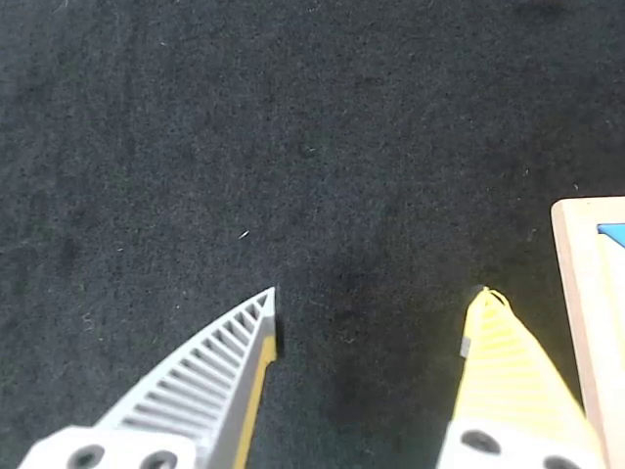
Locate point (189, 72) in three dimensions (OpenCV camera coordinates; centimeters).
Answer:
(-5.2, -6.7, 18.5)

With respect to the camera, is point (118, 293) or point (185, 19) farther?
point (185, 19)

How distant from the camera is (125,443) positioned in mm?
73

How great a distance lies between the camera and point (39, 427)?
0.514 feet

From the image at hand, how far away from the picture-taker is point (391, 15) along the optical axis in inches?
7.27

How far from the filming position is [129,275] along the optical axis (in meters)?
0.167

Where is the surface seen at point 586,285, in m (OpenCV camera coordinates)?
(0.090, 0.017, 0.150)

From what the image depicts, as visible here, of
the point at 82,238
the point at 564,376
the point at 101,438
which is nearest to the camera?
the point at 101,438

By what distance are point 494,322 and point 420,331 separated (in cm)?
4.4

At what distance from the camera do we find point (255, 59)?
18.4 cm

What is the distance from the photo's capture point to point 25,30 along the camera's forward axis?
0.197 m

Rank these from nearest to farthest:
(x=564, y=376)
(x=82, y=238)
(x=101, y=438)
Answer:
(x=101, y=438), (x=564, y=376), (x=82, y=238)

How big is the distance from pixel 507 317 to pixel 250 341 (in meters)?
0.064

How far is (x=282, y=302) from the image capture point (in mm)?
161

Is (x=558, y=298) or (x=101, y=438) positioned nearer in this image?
(x=101, y=438)

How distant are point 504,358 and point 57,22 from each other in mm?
221

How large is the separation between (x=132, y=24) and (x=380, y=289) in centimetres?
15.5

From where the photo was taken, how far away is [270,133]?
0.577 feet

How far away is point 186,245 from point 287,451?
8.1cm

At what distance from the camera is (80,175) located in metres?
0.177

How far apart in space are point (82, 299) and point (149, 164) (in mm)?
57

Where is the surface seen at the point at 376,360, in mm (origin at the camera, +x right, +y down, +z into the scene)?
(22, 43, 154)

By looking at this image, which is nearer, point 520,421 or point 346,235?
point 520,421
